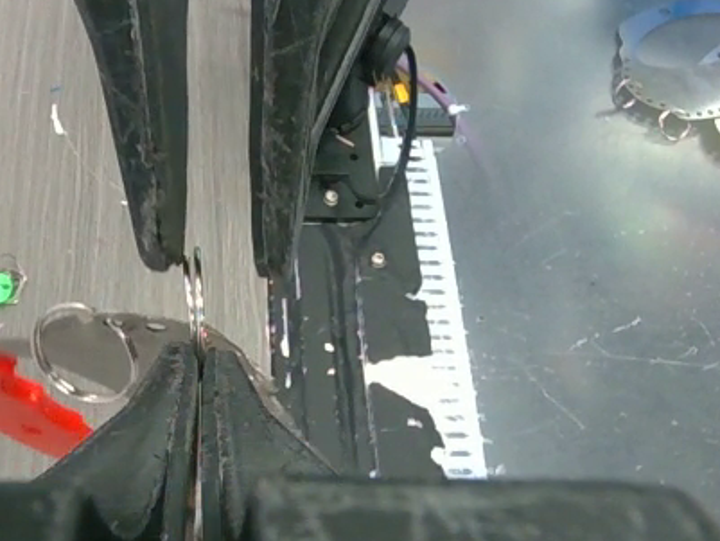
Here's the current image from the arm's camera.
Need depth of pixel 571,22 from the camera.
68.7 centimetres.

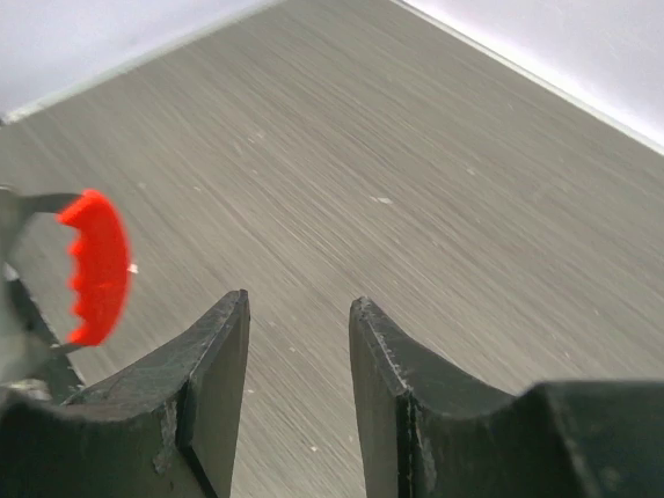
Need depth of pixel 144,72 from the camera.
72.0 centimetres.

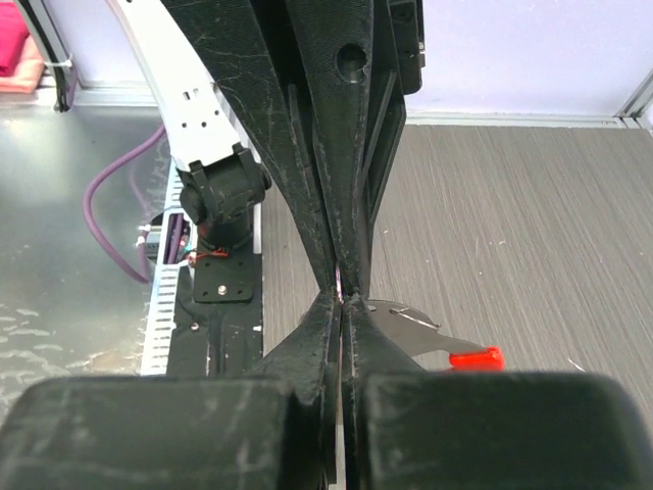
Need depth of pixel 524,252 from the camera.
60.4 centimetres.

